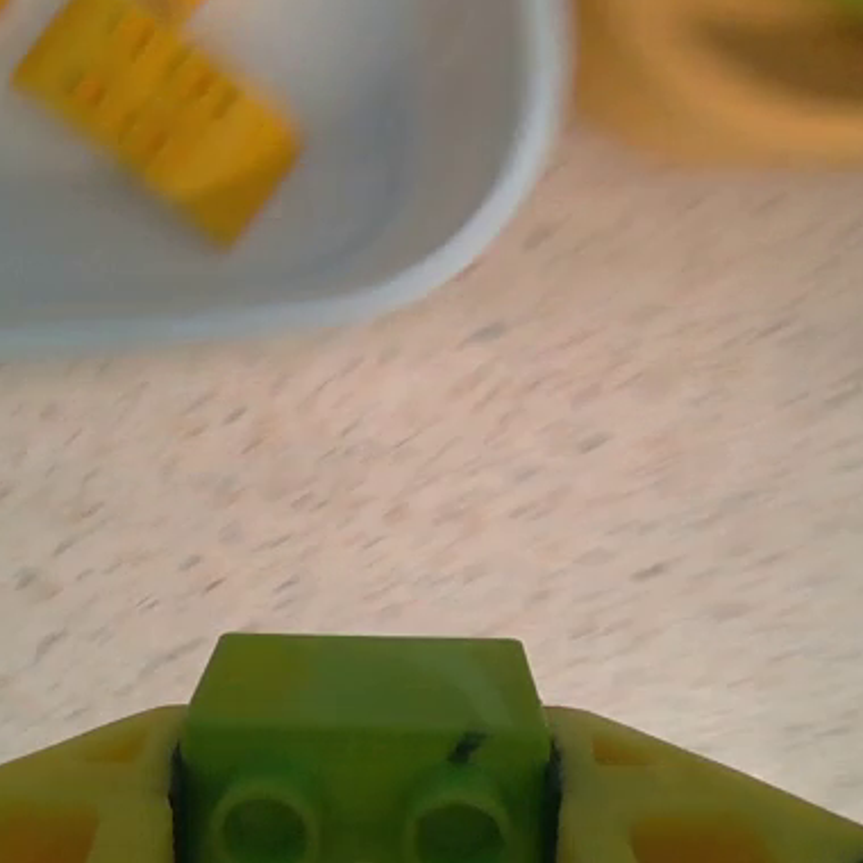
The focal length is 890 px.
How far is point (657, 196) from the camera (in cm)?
22.6
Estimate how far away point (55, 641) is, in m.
0.212
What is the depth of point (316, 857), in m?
0.073
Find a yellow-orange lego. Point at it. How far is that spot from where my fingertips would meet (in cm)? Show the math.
Where the fingertips would meet: pixel (366, 759), depth ≈ 9.3 cm
Yellow-orange lego: pixel (110, 66), depth ≈ 19.2 cm
Forward = object depth - fingertip depth = 19.2 - 9.3 = 9.9 cm
Right of the fingertips ≈ -5.4 cm
Down from the fingertips ≈ -11.4 cm
Distance = √(forward² + right² + down²) = √(9.9² + (-5.4)² + (-11.4)²) = 16.0 cm
